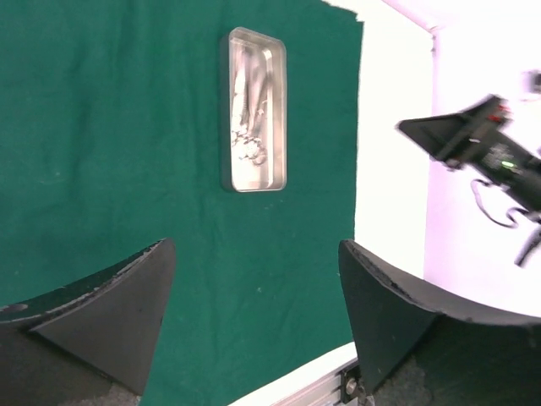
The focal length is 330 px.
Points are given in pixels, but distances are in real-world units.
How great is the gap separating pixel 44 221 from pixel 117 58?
0.177 meters

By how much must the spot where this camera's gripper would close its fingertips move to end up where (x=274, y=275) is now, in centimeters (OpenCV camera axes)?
(1.3, 8.5, 34.9)

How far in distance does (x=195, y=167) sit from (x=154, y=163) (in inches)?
2.04

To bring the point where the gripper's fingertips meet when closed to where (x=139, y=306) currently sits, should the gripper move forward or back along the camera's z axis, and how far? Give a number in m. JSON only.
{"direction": "back", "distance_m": 0.041}

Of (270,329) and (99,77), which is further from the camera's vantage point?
(270,329)

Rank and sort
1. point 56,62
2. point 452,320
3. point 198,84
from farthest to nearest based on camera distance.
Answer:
point 198,84 → point 56,62 → point 452,320

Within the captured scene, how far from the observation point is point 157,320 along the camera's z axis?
4.98 inches

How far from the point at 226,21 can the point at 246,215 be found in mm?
252

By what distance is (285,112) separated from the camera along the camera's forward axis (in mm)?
487

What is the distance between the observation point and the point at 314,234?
551 millimetres

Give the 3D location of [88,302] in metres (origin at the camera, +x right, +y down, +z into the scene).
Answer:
(-0.043, 0.023, 0.079)

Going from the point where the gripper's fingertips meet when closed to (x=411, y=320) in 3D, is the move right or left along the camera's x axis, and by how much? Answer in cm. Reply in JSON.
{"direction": "right", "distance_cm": 3.7}

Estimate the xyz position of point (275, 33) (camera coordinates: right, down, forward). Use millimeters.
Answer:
(10, -250, 476)

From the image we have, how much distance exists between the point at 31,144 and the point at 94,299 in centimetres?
28.4

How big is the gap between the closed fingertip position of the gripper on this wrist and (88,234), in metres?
0.253

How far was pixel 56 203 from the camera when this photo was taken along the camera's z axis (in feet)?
1.019

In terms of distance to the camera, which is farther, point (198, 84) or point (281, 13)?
point (281, 13)

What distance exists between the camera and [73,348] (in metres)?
0.072

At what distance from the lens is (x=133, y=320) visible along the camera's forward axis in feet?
0.339

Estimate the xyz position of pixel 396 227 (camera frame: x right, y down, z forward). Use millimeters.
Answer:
(282, 45, 730)

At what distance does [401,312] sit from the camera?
0.080 metres

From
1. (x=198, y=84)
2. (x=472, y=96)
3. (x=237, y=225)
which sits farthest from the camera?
(x=472, y=96)

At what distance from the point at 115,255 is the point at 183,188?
107 mm

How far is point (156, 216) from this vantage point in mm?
376

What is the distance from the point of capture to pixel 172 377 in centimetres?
39.8

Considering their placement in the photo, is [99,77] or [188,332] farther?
[188,332]

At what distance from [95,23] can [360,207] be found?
1.637ft
